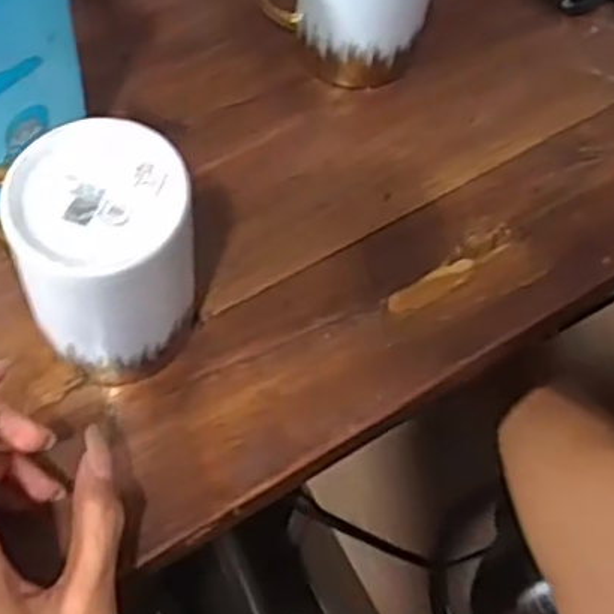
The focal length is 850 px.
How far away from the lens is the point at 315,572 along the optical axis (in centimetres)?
82.4

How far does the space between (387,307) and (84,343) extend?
14.3cm

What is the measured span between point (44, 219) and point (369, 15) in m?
0.209

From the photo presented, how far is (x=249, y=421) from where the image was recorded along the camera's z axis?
1.244ft

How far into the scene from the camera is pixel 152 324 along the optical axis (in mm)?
353

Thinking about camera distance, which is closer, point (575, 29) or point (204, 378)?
point (204, 378)

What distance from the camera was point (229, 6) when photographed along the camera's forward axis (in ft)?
1.620

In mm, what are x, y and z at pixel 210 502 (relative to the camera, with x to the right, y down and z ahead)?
(-41, 77, 363)

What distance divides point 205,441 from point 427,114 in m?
0.215

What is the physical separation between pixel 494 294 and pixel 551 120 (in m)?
0.114

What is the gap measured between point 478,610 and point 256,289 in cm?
31.2

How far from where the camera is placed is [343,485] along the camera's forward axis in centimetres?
68.8

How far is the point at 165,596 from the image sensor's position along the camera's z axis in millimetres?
675

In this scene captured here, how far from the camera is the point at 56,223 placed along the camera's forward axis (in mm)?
301

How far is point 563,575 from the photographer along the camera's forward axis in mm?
381

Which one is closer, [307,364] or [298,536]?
[307,364]

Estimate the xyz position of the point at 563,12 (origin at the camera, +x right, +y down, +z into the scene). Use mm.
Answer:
(152, -175, 497)

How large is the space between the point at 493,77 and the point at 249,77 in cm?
13.8

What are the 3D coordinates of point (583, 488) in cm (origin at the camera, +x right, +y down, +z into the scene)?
(11.4, 7.3, 38.7)

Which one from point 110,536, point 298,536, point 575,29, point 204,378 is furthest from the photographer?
point 298,536

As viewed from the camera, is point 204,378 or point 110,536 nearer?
point 110,536

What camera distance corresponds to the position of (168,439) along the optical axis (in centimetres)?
37.4

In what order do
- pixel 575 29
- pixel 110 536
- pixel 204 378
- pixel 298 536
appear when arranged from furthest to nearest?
pixel 298 536 > pixel 575 29 > pixel 204 378 > pixel 110 536
